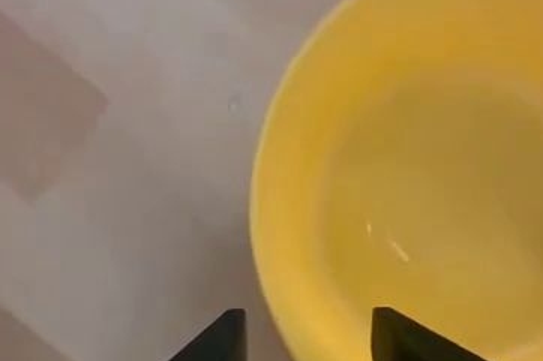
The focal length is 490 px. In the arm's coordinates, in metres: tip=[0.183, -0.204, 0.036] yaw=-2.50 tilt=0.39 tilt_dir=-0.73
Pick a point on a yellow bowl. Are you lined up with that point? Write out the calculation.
Yellow bowl: at (504, 177)
Spot straight below the gripper: (320, 321)
Gap right in the image ≈ 0.056 m
Gap up in the image ≈ 0.043 m
Image right, in the arm's axes = (cos(yaw), sin(yaw)) = (cos(-2.50), sin(-2.50)) = (-0.801, -0.598)
Image up, in the arm's axes = (-sin(yaw), cos(yaw)) = (0.598, -0.801)
Move = gap right · image right + gap up · image up = 0.056 · (-0.801, -0.598) + 0.043 · (0.598, -0.801) = (-0.019, -0.068) m
New position = tip + move = (0.183, -0.204) + (-0.019, -0.068) = (0.164, -0.272) m
Length of the move = √((-0.019)² + (-0.068)²) = 0.071 m
Lined up (within 0.02 m)? 0.071 ≥ 0.02, so no
